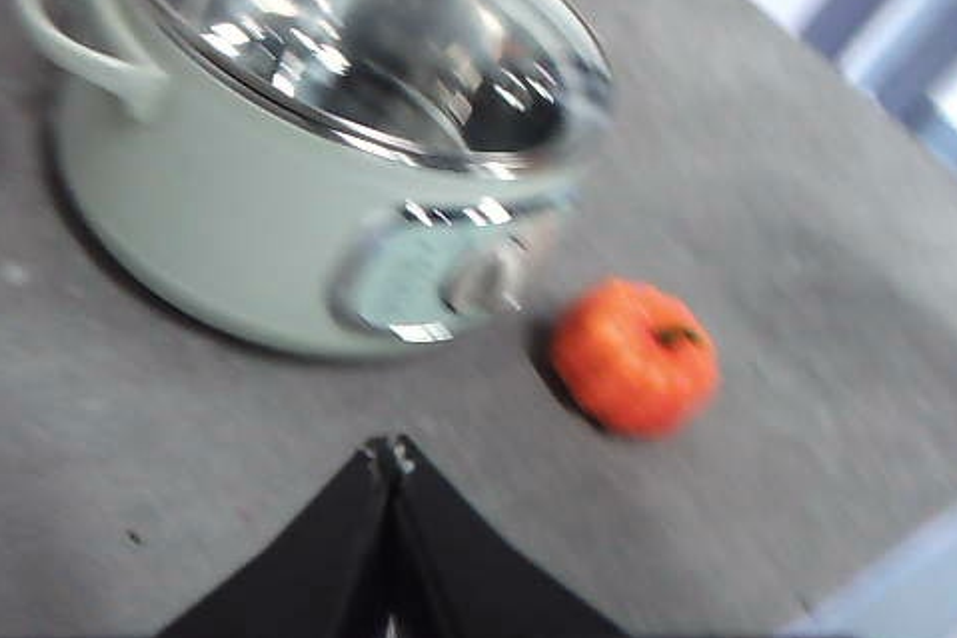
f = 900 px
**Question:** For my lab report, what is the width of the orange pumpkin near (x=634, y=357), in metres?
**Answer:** Maybe 0.08m.

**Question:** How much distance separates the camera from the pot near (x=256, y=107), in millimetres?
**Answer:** The depth is 326mm.

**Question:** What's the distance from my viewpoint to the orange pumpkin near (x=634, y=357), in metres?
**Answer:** Its depth is about 0.45m.

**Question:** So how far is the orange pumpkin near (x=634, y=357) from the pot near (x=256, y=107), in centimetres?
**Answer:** They're about 23cm apart.

